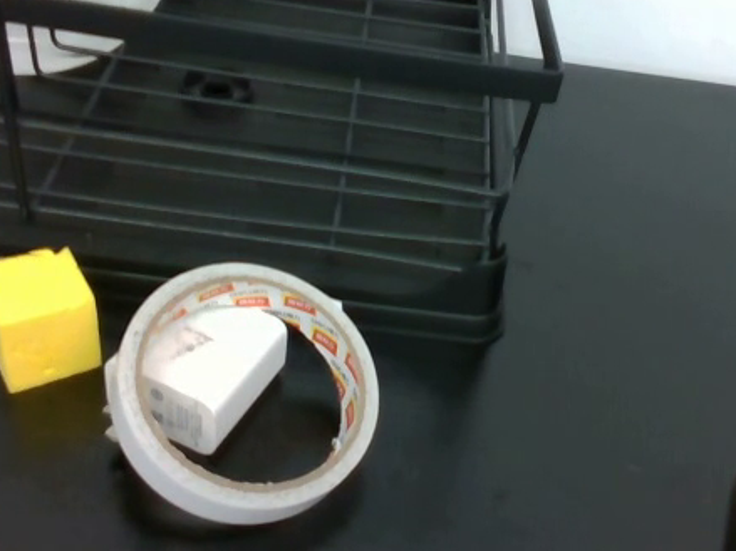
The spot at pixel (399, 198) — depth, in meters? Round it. Looks like 0.50 meters.
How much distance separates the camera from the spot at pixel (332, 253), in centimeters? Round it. It's roughly 46 centimeters from the lens.
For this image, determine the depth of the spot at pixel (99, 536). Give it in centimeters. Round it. Looks like 35 centimeters.
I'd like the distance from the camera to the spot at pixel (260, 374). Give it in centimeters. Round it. 40 centimeters from the camera.
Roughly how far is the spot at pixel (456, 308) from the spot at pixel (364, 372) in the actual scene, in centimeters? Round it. 8 centimeters
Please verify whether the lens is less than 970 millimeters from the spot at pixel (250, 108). yes
